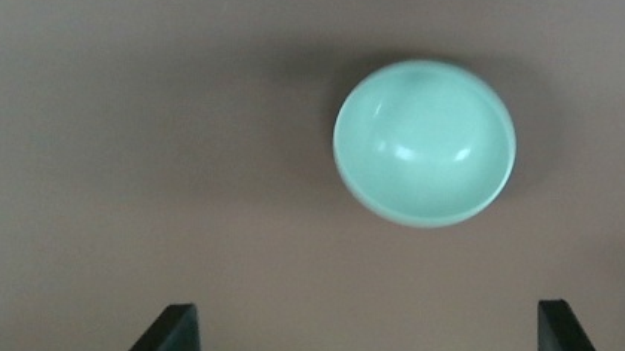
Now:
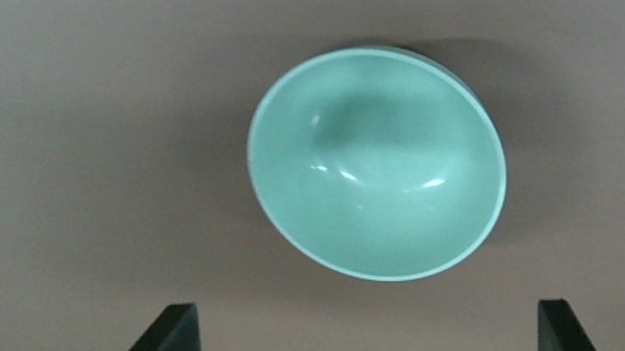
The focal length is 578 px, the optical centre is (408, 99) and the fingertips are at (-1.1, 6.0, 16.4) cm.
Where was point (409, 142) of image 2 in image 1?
[444, 127]
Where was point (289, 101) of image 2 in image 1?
[362, 99]
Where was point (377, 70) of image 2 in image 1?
[425, 78]
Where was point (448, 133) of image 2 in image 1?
[472, 121]
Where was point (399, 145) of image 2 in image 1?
[436, 130]
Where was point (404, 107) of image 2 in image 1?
[441, 103]
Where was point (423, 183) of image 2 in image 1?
[452, 157]
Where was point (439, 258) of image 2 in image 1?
[463, 207]
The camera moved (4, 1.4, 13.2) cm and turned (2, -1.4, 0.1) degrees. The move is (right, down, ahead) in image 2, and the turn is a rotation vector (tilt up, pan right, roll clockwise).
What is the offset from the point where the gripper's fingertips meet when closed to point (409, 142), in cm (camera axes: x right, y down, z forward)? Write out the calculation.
In image 1: (444, 127)
Lens distortion: small
With the camera's turn undone = (444, 127) rotated by (-2, 1.4, -0.1) degrees = (458, 147)
Parallax in x = 458 - 409 = 49 px
Pixels from centre = 458 - 408 = 50 px
Depth = (focal length * move right - pixels from centre * move ahead) / parallax = (578 * 4 - 50 * 13.2) / 49 = (2312 - 660) / 49 = 1652 / 49 = 33.7 cm
Right of the camera = (x - centre x) * depth / focal length = (409 - 408) * 33.7 / 578 = 0.1 cm
Down from the camera = (y - centre y) * depth / focal length = (142 - 99) * 33.7 / 578 = 2.5 cm
From the fingertips = (right, down, depth) - fingertips = (0.1, 2.5, 33.7) - (-1.1, 6.0, 16.4) = (1.2, -3.5, 17.3) cm
If I closed now, would that point be between the fingertips? no
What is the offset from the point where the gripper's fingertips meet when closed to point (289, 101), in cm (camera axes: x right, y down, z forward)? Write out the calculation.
In image 1: (362, 99)
Lens distortion: small
With the camera's turn undone = (362, 99) rotated by (-2, 1.4, -0.1) degrees = (376, 119)
Parallax in x = 376 - 289 = 87 px
Pixels from centre = 376 - 408 = -32 px
Depth = (focal length * move right - pixels from centre * move ahead) / parallax = (578 * 4 - (-32) * 13.2) / 87 = (2312 - (-422.4)) / 87 = 2734.4 / 87 = 31.4 cm
Right of the camera = (x - centre x) * depth / focal length = (289 - 408) * 31.4 / 578 = -6.5 cm
Down from the camera = (y - centre y) * depth / focal length = (101 - 99) * 31.4 / 578 = 0.1 cm
From the fingertips = (right, down, depth) - fingertips = (-6.5, 0.1, 31.4) - (-1.1, 6.0, 16.4) = (-5.4, -5.9, 15.0) cm
If I closed now, would that point be between the fingertips? no
